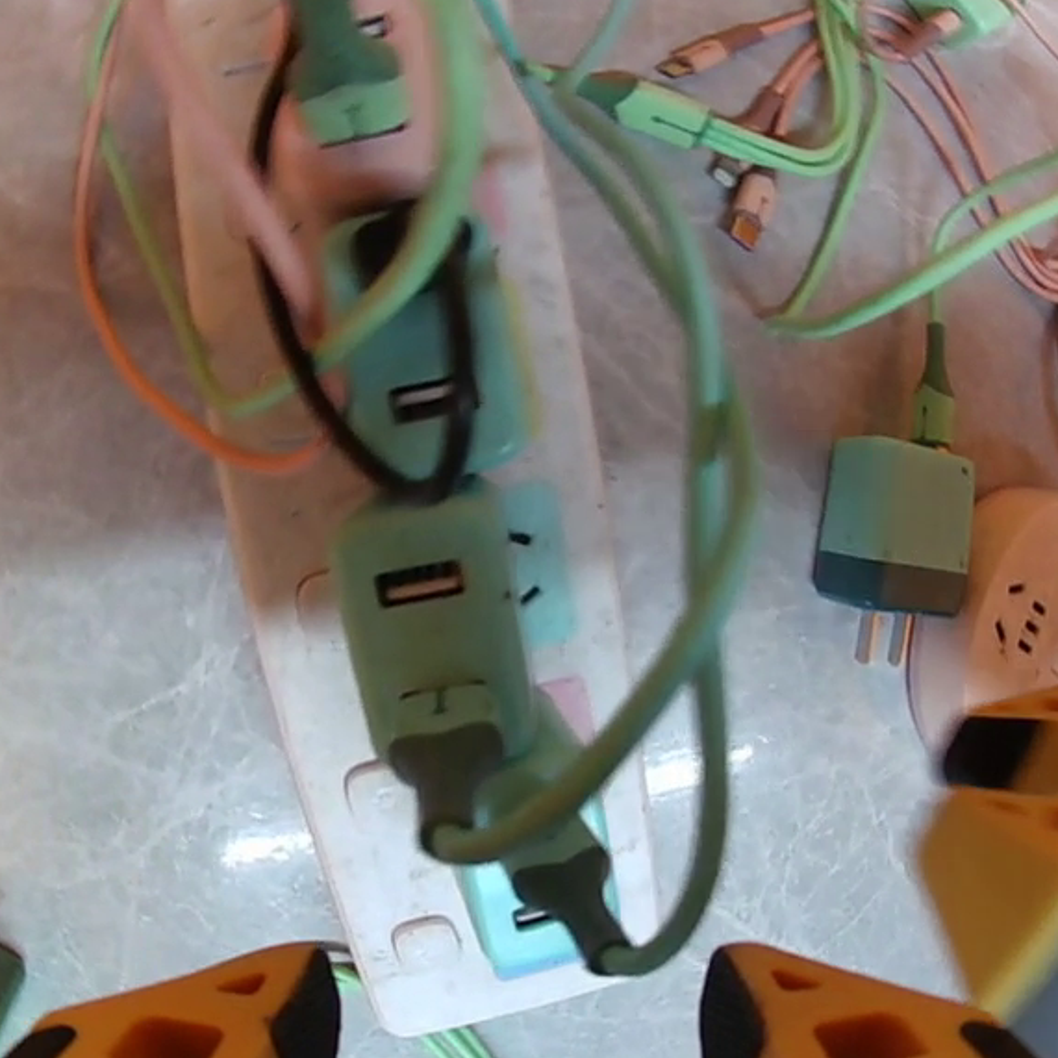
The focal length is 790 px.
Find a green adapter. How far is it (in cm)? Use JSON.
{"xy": [427, 603], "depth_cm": 11.4}
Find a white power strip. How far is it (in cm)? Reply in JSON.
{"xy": [421, 962], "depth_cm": 17.2}
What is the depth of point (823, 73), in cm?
18.5
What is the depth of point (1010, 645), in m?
0.19
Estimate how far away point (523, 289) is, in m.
0.15
